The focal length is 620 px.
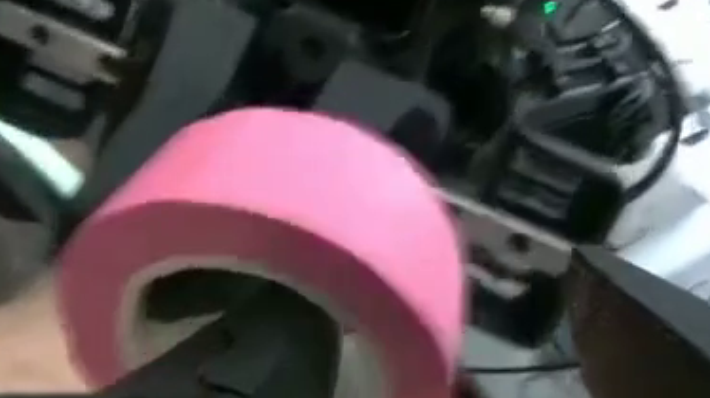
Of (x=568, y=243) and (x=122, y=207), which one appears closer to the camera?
(x=122, y=207)

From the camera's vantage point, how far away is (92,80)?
0.18 m

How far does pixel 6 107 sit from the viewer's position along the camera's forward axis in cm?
18.3

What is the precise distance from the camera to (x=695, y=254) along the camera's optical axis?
4.38 meters

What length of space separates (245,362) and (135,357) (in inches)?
1.44

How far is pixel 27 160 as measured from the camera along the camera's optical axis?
0.41 meters

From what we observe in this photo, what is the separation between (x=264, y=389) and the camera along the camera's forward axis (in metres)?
0.07

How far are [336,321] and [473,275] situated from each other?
0.10 meters

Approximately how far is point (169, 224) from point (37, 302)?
0.40 meters

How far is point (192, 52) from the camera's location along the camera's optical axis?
0.14 m

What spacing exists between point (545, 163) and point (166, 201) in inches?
4.60

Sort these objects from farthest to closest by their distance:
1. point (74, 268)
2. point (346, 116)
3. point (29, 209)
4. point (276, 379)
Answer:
1. point (29, 209)
2. point (346, 116)
3. point (74, 268)
4. point (276, 379)

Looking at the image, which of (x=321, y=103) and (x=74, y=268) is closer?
(x=74, y=268)

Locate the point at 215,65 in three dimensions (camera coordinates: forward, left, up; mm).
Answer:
(143, 32, 31)

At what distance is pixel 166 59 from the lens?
0.460ft

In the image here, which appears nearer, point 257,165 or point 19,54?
point 257,165

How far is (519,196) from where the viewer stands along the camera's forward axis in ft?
0.56

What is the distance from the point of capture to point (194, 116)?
0.442 feet

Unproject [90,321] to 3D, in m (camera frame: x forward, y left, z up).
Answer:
(0.094, 0.039, -0.018)

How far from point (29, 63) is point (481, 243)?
0.14 meters

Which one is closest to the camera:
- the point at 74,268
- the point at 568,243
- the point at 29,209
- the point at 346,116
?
the point at 74,268

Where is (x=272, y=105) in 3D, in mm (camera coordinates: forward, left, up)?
(167, 22, 26)
